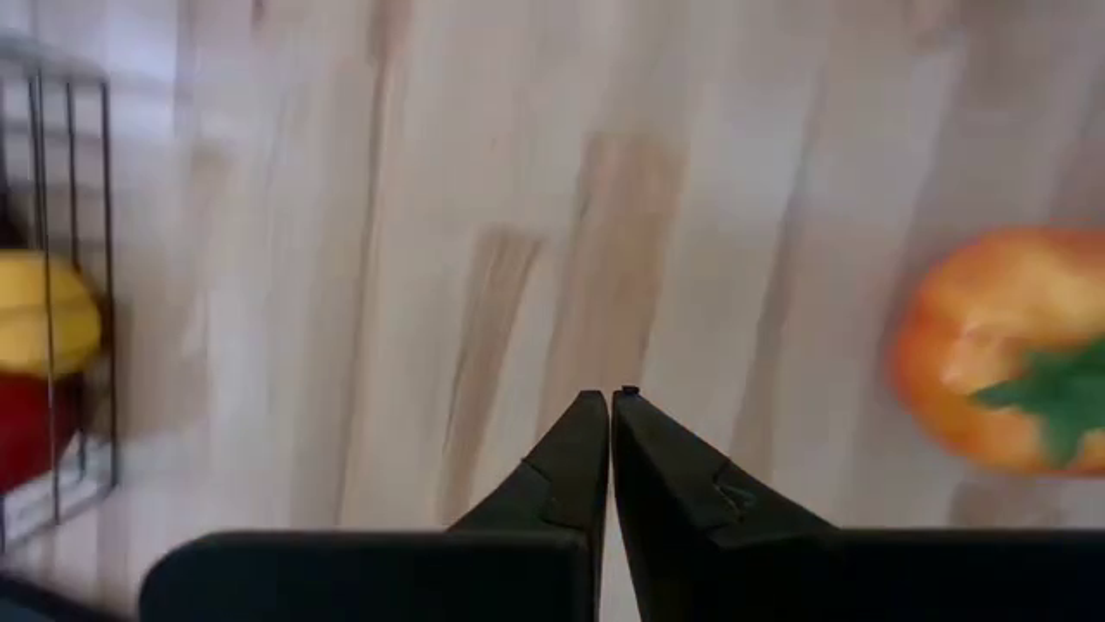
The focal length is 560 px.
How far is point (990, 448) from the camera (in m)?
0.173
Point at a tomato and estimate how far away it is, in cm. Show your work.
Pixel: (998, 339)
Edges: (997, 232), (997, 467)
Span in pixels = 467 − 232 = 235 px
True span ≈ 7.5 cm
Depth = focal length × true span / span in pixels = 560 × 7.5 / 235 = 17.9 cm
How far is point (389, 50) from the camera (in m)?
0.256
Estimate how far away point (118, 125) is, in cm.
29.7
